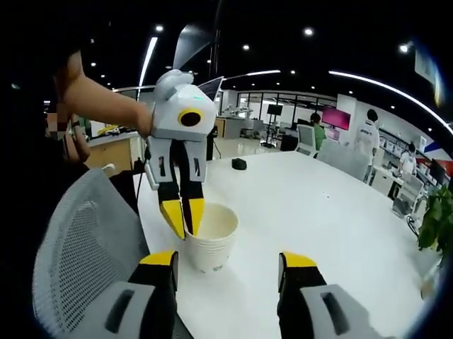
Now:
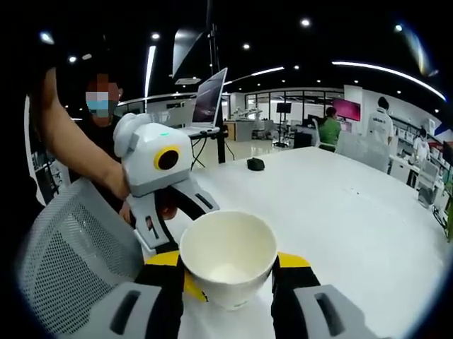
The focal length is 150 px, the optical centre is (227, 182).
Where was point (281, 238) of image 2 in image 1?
[253, 224]
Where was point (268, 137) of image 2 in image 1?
[256, 136]
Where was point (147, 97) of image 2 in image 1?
[141, 86]
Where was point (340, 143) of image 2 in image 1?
[322, 150]
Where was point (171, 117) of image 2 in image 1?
hidden
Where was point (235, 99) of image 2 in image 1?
[227, 96]
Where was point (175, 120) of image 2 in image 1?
hidden
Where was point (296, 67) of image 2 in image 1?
[293, 72]
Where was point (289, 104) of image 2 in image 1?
[281, 107]
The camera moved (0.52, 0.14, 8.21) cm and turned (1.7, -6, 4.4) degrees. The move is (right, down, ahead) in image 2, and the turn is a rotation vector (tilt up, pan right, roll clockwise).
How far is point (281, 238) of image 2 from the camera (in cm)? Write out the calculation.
Same point in image 1: (253, 224)
Lens distortion: too large to triangulate
Depth: about 25.1 cm
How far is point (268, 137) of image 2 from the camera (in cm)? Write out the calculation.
Same point in image 1: (256, 136)
Lens distortion: small
Without the rotation = (256, 136) rotated by (-1.7, 6, -4.4) degrees = (269, 137)
Shift in x = 269 - 268 = 1 px, too small to triangulate
Depth: about 521.3 cm
